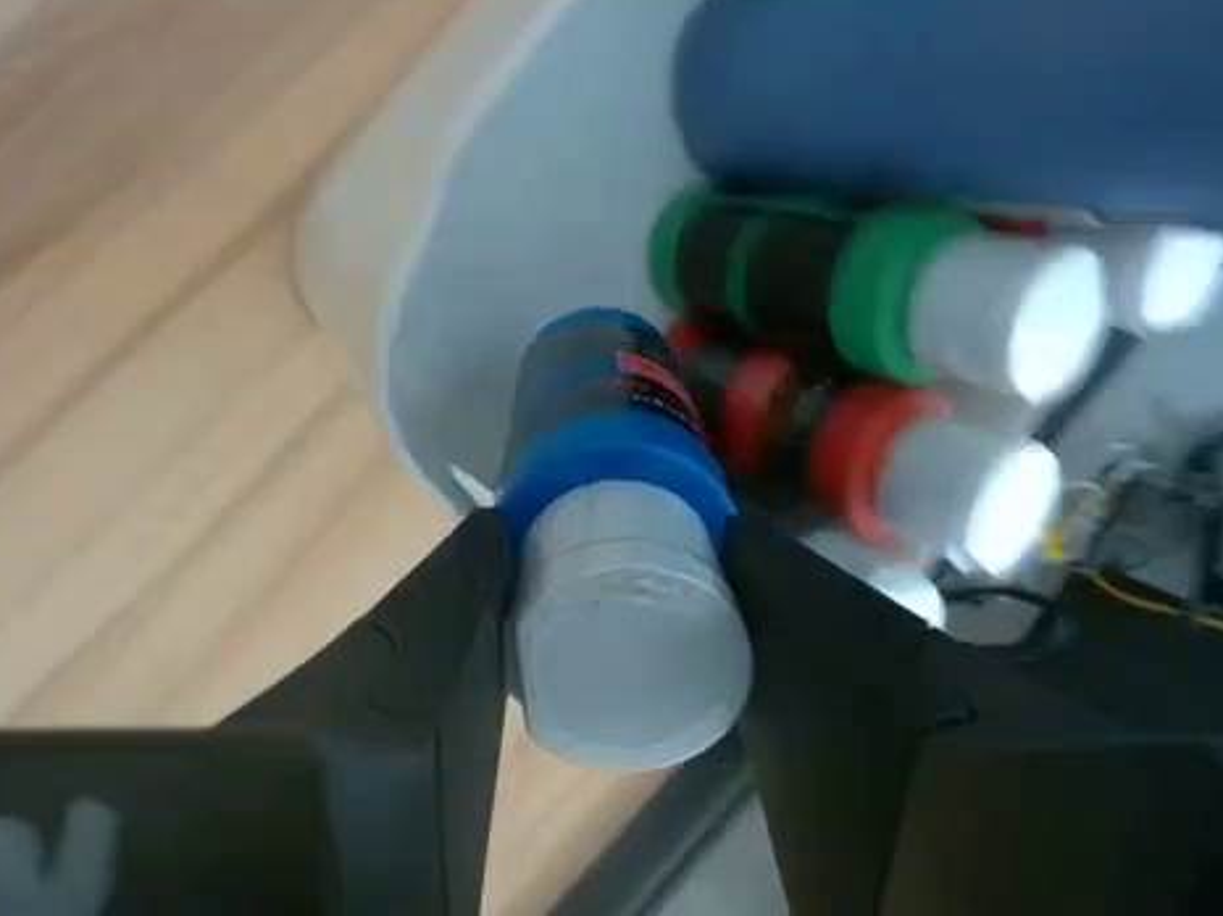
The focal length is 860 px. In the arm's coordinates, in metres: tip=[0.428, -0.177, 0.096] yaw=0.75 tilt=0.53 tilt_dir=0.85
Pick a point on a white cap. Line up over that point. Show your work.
White cap: pixel (629, 643)
Spot straight below the gripper: (365, 405)
Error right in the image ≈ -0.014 m (measured parallel to the ground, though from here the point appears right of the landing spot)
Error up in the image ≈ 0.007 m (measured parallel to the ground, though from here the point appears below the landing spot)
Image right, in the arm's axes = (cos(yaw), sin(yaw)) = (cos(0.75), sin(0.75)) = (0.732, 0.682)
Image up, in the arm's axes = (-sin(yaw), cos(yaw)) = (-0.682, 0.732)
Move = error right * image right + error up * image up = -0.014 * (0.732, 0.682) + 0.007 * (-0.682, 0.732) = (-0.015, -0.004) m
New position = tip + move = (0.428, -0.177) + (-0.015, -0.004) = (0.413, -0.181) m
Length of the move = sqrt((-0.015)^2 + (-0.004)^2) = 0.016 m
Lined up before moving (within 0.02 m)? 0.016 < 0.02, so yes
